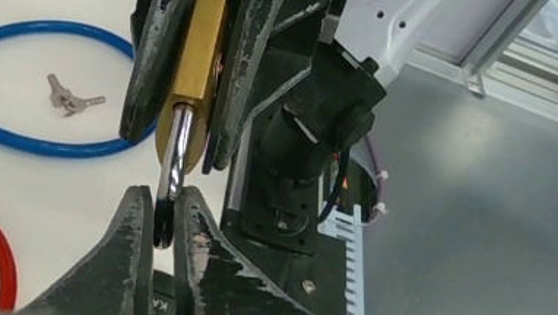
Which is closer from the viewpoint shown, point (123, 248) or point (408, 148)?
point (123, 248)

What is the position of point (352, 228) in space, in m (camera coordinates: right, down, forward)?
(0.065, 0.065, 0.606)

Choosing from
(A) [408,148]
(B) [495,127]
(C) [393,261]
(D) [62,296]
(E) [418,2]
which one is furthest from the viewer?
(B) [495,127]

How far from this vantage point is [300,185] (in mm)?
591

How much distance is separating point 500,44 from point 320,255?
17.26 inches

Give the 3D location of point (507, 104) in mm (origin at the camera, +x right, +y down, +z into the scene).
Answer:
(290, -71, 872)

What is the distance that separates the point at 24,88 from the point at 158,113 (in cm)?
44.1

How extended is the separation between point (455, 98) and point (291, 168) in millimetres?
338

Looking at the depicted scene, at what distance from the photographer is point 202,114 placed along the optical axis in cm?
14.3

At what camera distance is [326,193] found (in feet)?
2.037

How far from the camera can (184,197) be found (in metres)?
0.129

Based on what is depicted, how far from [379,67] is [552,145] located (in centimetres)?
43.9

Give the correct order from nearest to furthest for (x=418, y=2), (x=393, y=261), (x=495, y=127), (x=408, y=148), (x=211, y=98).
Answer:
(x=211, y=98)
(x=418, y=2)
(x=393, y=261)
(x=408, y=148)
(x=495, y=127)

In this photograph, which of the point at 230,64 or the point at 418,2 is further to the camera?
the point at 418,2

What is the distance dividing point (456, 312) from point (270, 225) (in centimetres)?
18.2

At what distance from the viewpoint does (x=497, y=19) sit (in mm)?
835

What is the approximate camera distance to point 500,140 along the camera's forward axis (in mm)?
808

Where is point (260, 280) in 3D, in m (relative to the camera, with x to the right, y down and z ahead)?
(-0.003, 0.018, 0.093)

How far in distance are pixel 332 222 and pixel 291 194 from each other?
0.162ft

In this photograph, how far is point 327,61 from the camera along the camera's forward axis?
0.508 metres

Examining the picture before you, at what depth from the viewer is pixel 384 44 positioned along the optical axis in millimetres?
496

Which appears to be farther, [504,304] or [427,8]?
[504,304]

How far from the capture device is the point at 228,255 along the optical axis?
101mm
